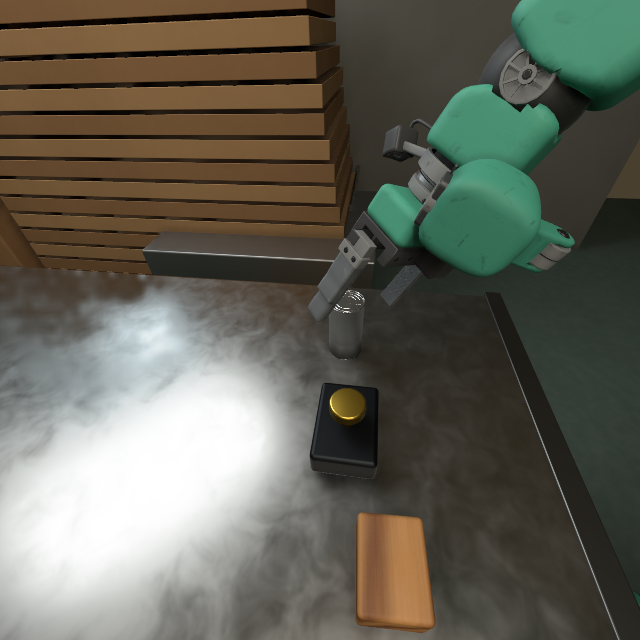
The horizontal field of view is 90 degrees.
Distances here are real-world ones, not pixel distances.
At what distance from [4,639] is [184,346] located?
463mm

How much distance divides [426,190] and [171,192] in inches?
61.86

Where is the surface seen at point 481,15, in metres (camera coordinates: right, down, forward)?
(0.861, -1.623, 1.708)

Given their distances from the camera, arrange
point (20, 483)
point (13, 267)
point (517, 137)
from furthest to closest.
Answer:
point (13, 267)
point (20, 483)
point (517, 137)

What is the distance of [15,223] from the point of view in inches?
70.70

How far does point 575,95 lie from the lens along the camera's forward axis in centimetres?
18.8

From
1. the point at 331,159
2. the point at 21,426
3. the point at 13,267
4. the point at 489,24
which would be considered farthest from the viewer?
the point at 489,24

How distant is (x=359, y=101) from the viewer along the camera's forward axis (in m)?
2.040

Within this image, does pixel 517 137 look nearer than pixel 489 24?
Yes

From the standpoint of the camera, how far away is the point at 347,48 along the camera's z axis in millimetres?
1878

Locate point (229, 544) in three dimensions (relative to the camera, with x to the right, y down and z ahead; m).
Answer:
(-0.121, 0.300, 0.428)

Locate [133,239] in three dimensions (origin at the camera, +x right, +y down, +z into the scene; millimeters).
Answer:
(-1003, -433, 1724)

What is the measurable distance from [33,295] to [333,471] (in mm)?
935

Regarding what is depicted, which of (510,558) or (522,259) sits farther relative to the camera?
(510,558)

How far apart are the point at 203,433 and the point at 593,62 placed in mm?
611

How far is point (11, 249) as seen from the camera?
1.786 meters

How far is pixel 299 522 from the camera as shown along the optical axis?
1.461 ft

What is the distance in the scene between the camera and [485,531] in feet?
1.414

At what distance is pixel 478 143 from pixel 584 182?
8.803 feet

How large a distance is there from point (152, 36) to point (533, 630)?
5.785 feet

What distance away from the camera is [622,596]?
0.377 meters

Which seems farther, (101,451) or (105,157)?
(105,157)

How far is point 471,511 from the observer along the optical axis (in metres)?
0.449
